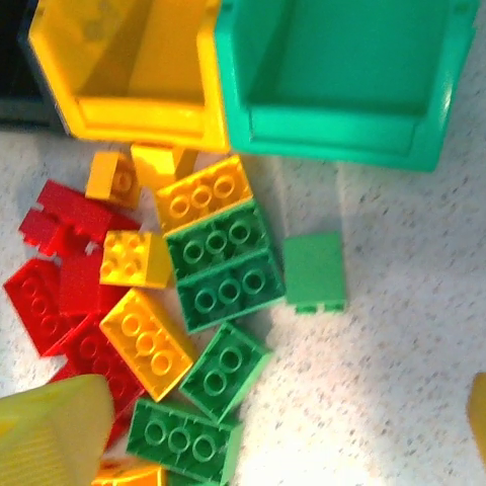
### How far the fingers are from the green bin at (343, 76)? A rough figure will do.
23 centimeters.

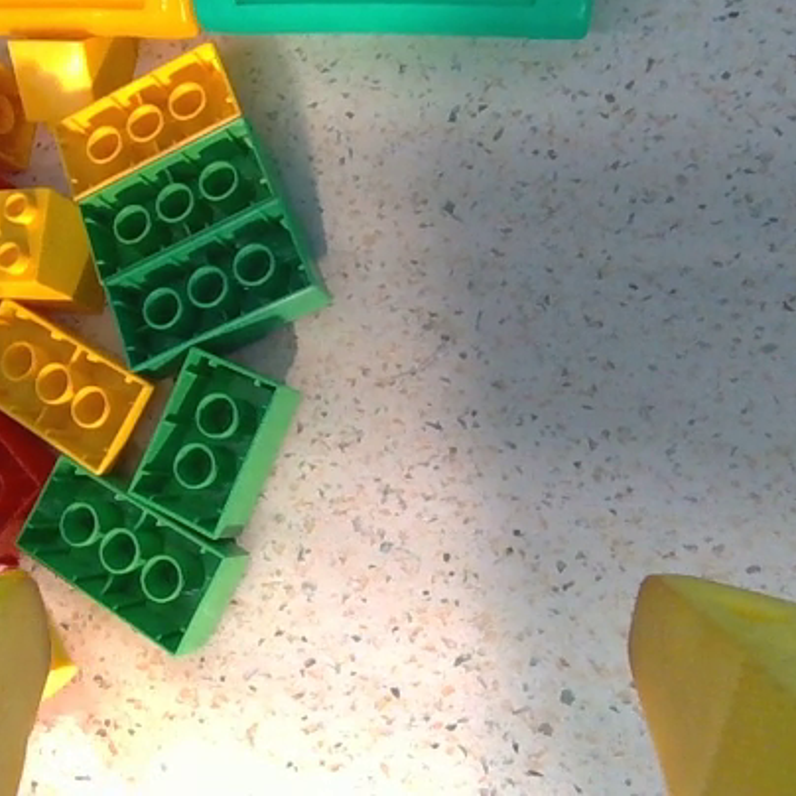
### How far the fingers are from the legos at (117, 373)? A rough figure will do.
17 centimeters.

